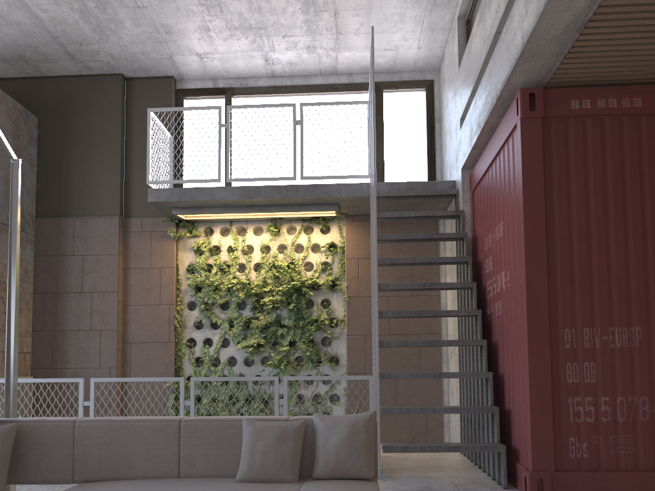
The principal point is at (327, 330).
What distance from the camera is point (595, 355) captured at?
13.6 feet

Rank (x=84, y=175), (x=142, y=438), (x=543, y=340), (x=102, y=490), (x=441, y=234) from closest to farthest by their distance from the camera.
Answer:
(x=102, y=490), (x=142, y=438), (x=543, y=340), (x=441, y=234), (x=84, y=175)

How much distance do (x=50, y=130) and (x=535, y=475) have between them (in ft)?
24.3

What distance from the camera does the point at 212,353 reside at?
7565 millimetres

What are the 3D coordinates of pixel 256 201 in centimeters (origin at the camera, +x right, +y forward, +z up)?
(-85, 673, 155)

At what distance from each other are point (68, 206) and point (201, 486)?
599cm

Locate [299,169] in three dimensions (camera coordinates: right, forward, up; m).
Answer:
(-0.39, 7.70, 2.21)

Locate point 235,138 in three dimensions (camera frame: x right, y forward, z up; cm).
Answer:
(-127, 777, 266)

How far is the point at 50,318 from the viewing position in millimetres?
7453

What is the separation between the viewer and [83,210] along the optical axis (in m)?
7.54

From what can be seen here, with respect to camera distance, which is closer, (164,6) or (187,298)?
(164,6)

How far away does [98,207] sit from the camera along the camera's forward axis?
754 cm

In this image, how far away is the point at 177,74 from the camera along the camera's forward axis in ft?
25.3

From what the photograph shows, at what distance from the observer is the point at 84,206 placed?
24.8 feet

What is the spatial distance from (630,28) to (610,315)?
1.93 m

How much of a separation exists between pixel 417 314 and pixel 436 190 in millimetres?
1795

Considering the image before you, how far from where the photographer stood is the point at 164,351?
24.5ft

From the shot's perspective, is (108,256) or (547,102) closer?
(547,102)

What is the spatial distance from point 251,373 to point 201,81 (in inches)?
162

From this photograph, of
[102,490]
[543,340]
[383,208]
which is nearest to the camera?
[102,490]

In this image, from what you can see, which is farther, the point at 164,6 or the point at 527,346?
the point at 164,6

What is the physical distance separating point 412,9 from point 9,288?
17.0 ft

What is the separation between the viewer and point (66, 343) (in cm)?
742
